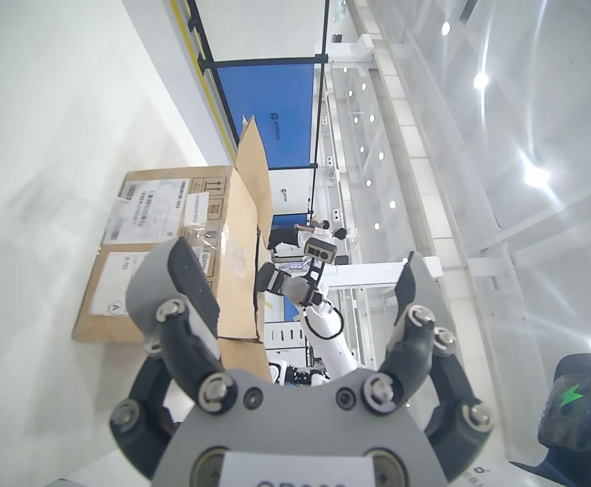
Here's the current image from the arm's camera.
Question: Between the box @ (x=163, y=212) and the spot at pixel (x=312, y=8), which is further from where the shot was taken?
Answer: the spot at pixel (x=312, y=8)

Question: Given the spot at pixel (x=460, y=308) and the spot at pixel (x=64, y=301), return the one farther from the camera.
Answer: the spot at pixel (x=460, y=308)

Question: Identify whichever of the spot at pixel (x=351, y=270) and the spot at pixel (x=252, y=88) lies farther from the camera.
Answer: the spot at pixel (x=351, y=270)

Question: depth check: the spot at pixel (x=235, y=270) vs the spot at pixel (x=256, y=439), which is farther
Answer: the spot at pixel (x=235, y=270)

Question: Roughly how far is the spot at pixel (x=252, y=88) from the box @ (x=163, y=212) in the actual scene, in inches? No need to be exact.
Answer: around 99 in

